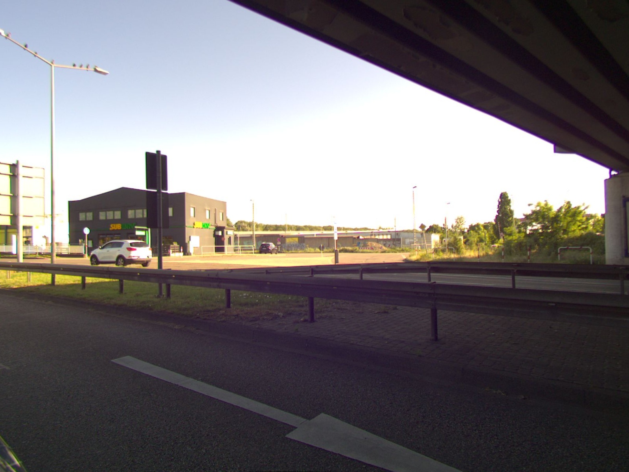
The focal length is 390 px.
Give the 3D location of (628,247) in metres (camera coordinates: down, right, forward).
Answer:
(0.57, 15.39, 20.21)

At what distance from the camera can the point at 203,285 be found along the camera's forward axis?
7409 millimetres

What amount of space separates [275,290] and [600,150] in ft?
54.4

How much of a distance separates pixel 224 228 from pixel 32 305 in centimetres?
4344

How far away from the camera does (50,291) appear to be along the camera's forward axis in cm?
1082

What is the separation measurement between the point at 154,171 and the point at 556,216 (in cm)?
5018

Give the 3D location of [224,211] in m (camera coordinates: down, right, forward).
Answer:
(-3.42, -12.87, 55.13)

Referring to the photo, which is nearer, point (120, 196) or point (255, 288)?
point (255, 288)

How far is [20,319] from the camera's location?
7.58 metres

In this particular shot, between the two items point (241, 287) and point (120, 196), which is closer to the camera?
point (241, 287)

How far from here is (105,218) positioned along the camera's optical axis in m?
48.9

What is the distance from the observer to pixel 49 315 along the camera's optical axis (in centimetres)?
816

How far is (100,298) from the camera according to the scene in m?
9.04

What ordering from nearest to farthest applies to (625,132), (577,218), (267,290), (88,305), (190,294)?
(267,290), (88,305), (190,294), (625,132), (577,218)

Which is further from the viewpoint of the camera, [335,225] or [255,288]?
[335,225]

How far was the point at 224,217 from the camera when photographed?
55256 mm

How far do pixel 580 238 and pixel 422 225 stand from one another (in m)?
24.1

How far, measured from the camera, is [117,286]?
39.1 ft

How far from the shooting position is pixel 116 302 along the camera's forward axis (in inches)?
336

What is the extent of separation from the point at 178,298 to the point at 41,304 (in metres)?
3.62

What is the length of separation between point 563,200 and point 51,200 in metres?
52.4

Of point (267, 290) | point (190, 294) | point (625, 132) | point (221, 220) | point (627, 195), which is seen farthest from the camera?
point (221, 220)

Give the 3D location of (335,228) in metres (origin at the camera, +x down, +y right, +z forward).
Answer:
(-0.39, 1.11, 22.11)
